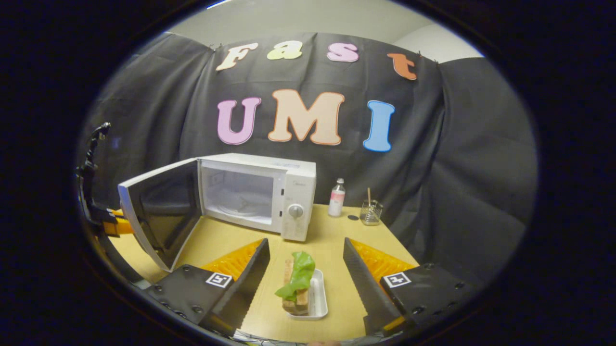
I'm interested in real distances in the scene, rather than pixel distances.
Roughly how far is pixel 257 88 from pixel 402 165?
93.0 cm

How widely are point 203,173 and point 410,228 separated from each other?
1.160m

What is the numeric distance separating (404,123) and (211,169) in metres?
0.955

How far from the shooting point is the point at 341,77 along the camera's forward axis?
65.1cm

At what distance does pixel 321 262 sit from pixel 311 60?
105.3cm

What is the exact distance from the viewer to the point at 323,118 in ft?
2.322

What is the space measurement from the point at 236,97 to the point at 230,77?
0.623ft

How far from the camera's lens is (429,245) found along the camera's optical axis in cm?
65.5

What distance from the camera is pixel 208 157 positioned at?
48.4cm

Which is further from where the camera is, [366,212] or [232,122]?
[232,122]

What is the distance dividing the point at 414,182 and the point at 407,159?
0.562 ft

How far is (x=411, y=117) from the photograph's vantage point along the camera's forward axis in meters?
0.670

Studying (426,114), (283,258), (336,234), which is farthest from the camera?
(426,114)

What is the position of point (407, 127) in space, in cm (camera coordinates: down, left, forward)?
(-31.0, -54.9, 68.7)

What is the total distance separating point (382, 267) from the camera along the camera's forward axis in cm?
8.7

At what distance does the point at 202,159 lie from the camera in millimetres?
434

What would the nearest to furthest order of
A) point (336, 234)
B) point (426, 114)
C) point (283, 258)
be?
point (283, 258) < point (336, 234) < point (426, 114)

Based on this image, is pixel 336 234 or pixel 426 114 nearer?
pixel 336 234

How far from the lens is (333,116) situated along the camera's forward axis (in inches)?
27.66

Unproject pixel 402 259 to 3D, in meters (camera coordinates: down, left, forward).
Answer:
(0.314, -0.312, 0.372)

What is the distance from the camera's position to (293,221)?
44.0 cm

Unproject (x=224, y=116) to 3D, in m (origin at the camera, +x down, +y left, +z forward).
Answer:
(-0.380, 0.473, 0.709)
